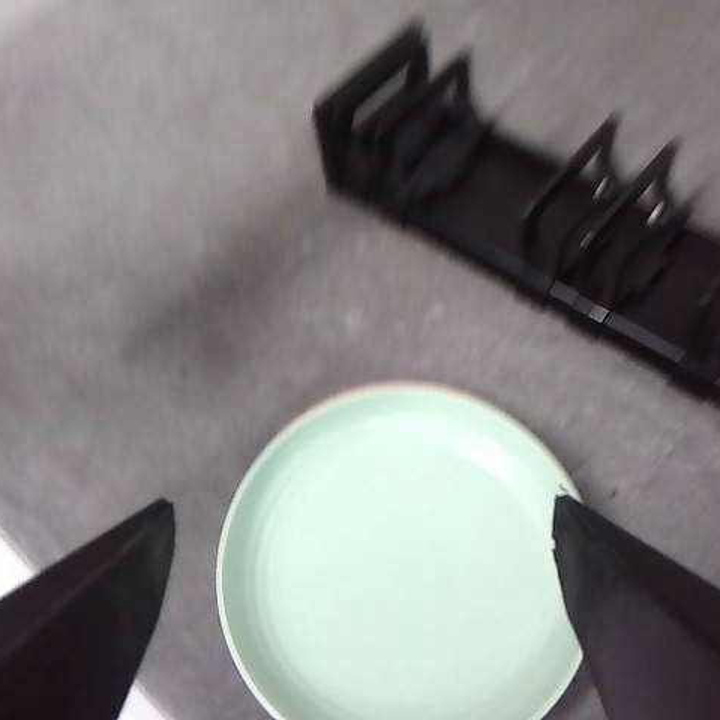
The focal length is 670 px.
Q: Forward gap along the gripper's axis between gripper tips and the black rack @ (566, 221) in cm?
A: 38.7 cm or so.
Q: Forward gap along the gripper's axis between gripper tips and the green plate @ (389, 591) in cm?
A: 20.8 cm or so.
Q: Relative to my gripper, is the green plate @ (389, 591) on the left or the right?
A: right
Q: Should the TCP slide left or right to align with the black rack @ (566, 221)?
A: The black rack @ (566, 221)? right.
Q: Based on the hand-eye camera, up or down to aim at the green plate @ (389, 591)?
A: Down in the wrist-cam view.
